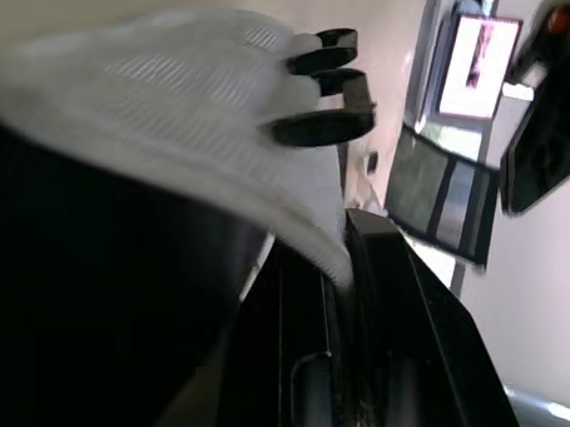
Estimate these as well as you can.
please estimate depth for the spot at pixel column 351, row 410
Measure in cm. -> 6.4 cm
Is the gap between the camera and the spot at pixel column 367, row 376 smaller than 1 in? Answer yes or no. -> no
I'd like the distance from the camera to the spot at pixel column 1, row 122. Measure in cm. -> 7.1 cm
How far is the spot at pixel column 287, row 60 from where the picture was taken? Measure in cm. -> 12.5 cm
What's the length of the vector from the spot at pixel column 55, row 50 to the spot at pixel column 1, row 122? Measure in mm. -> 15 mm
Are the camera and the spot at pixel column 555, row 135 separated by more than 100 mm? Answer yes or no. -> yes
